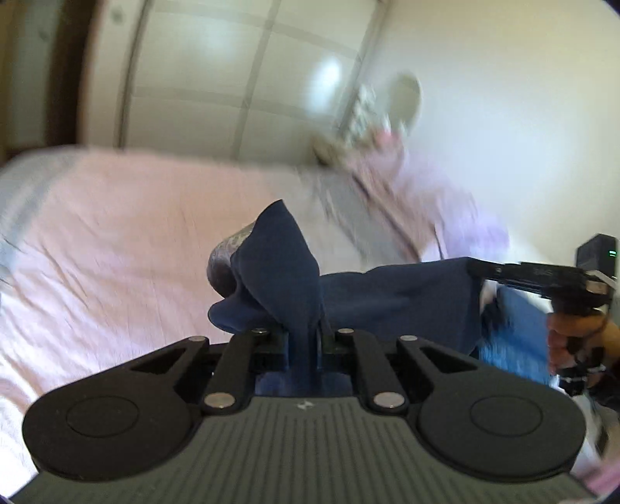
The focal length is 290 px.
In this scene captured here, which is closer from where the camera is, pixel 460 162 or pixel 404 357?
pixel 404 357

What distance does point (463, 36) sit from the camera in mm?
1164

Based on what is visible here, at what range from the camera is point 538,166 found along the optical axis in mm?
1019

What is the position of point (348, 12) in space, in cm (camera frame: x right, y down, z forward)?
(31.1, -163.6, 150.5)

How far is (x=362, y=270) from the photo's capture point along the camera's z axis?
0.829 metres

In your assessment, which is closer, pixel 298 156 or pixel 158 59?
pixel 158 59

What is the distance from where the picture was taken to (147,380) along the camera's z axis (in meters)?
0.060

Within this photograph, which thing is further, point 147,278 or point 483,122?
point 483,122

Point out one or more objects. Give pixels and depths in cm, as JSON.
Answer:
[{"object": "pink bed", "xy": [116, 252], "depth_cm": 55.7}]

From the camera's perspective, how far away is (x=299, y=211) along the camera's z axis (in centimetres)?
100.7

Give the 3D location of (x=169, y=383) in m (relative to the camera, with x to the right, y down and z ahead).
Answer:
(-0.034, 0.035, 0.061)

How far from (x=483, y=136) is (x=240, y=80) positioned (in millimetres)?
1475

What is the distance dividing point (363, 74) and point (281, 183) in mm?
1363

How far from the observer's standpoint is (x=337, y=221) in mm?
1043

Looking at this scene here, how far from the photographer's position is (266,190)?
3.476 feet

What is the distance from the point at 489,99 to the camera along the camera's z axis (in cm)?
116.3

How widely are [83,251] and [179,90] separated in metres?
1.370

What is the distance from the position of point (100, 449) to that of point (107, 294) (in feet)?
1.807
